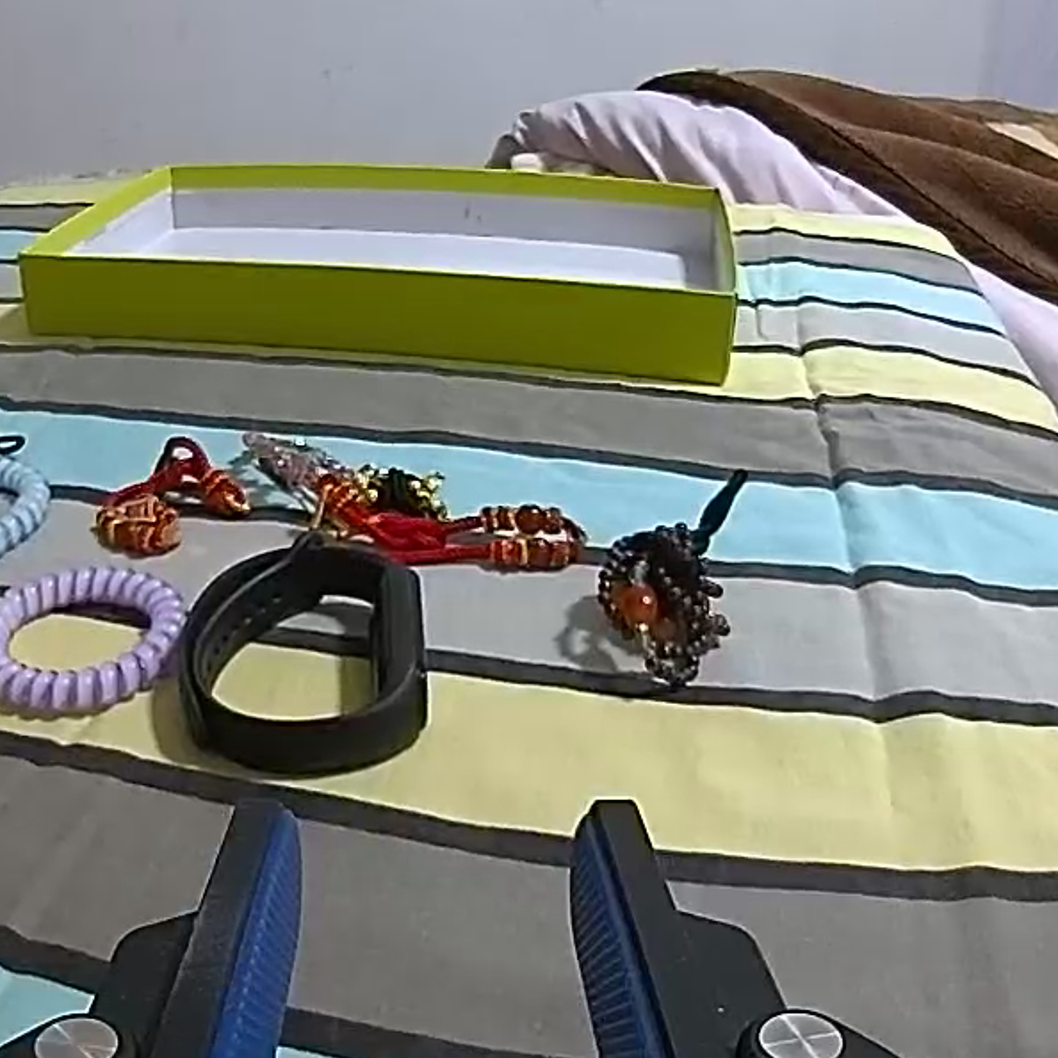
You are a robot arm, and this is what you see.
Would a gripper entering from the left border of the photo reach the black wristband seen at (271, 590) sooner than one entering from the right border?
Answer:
Yes.
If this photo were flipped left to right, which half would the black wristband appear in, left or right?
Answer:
Right.
